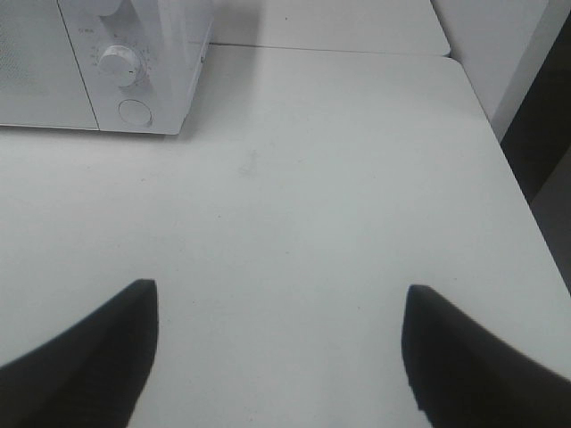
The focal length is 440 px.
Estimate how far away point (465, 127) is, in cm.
58.2
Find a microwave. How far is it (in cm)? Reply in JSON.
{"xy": [87, 64], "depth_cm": 46.1}
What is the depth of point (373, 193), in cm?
49.2
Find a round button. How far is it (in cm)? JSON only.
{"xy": [134, 111], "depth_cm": 50.2}
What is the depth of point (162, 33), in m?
0.44
